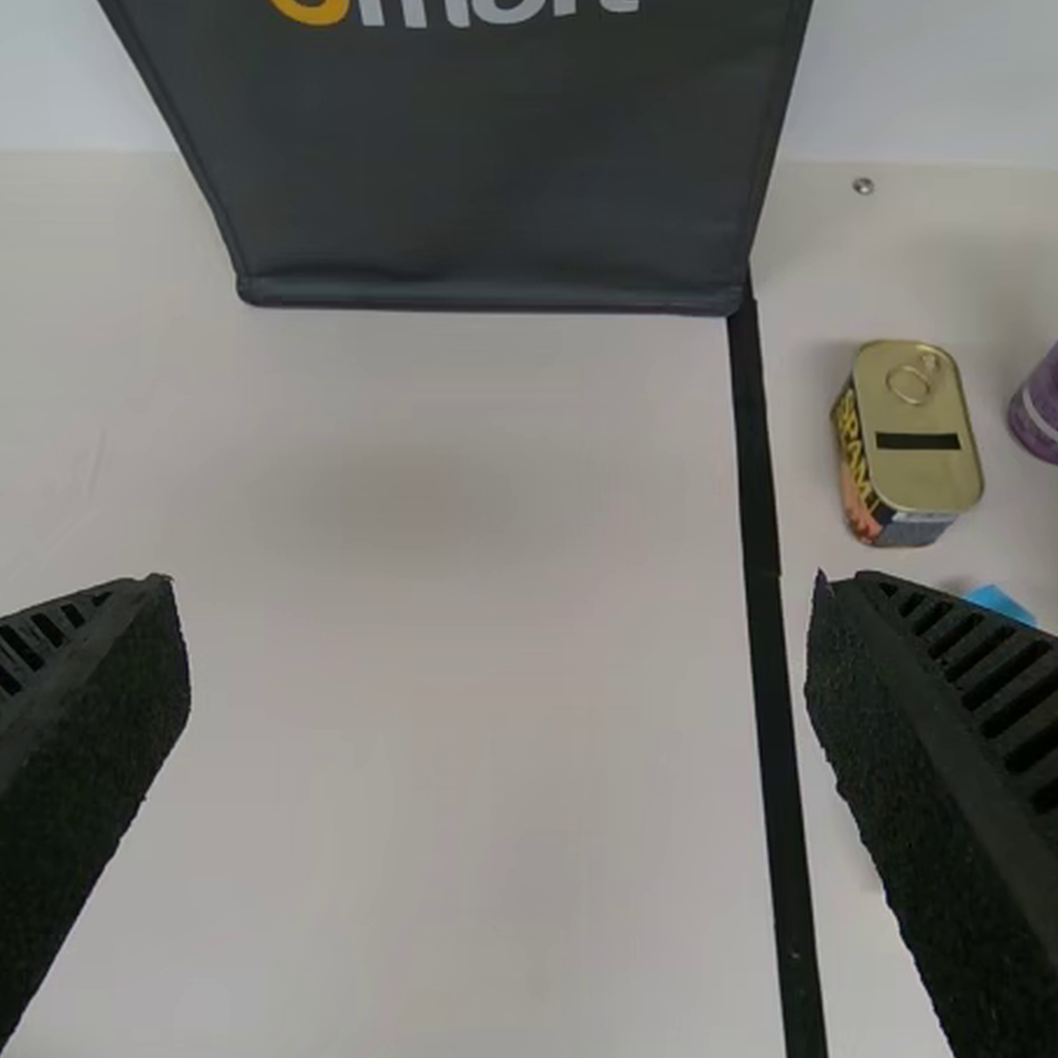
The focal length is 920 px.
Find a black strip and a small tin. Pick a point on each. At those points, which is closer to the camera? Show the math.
Black strip: pixel (751, 415), depth ~ 51.6 cm
Small tin: pixel (900, 420), depth ~ 46.2 cm
Compare the depths: 46.2 < 51.6
Answer: small tin
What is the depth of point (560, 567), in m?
0.474
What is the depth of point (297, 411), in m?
0.511
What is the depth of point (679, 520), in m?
0.487
